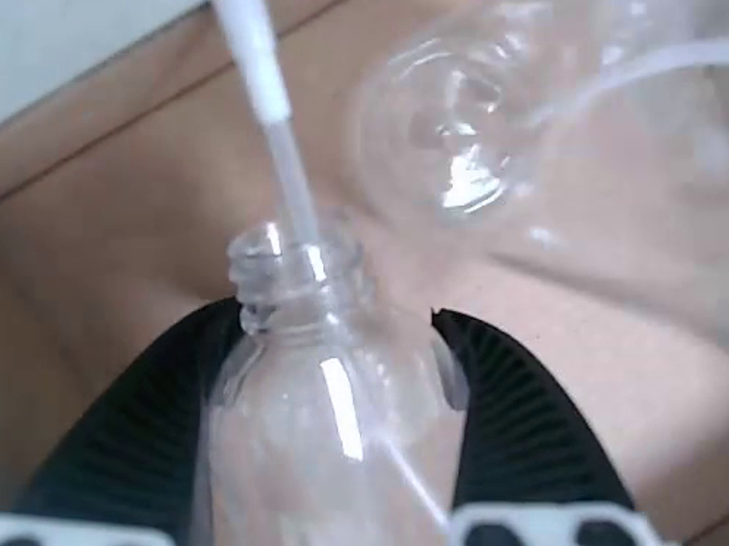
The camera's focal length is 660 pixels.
What's the depth of the point at (321, 94) in this frame? No need to be exact.

About 6 inches.

What's the depth to the point at (665, 529)? No need to be exact.

That's 7 inches.

The point at (507, 505) vs the point at (481, 382): is the first one farther from the camera? Write 1 for yes and 0 for no.

0

